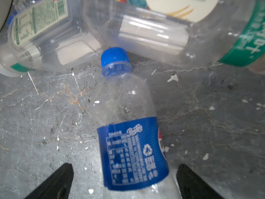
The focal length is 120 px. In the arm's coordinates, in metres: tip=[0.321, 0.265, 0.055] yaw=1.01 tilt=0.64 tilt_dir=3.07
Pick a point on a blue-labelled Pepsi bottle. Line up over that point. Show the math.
Blue-labelled Pepsi bottle: at (128, 142)
Going straight down, the gripper lands at: (123, 168)
Error right in the picture ≈ 0.009 m
Error up in the picture ≈ 0.023 m
Picture right, in the arm's axes = (cos(yaw), sin(yaw)) = (cos(1.01), sin(1.01)) = (0.532, 0.847)
Picture up, in the arm's axes = (-sin(yaw), cos(yaw)) = (-0.847, 0.532)
Move = error right · picture right + error up · picture up = 0.009 · (0.532, 0.847) + 0.023 · (-0.847, 0.532) = (-0.015, 0.020) m
Goal = tip + move = (0.321, 0.265) + (-0.015, 0.020) = (0.306, 0.285) m
Length of the move = √((-0.015)² + 0.020²) = 0.025 m
Lined up already (within 0.02 m)? 0.025 ≥ 0.02, so no
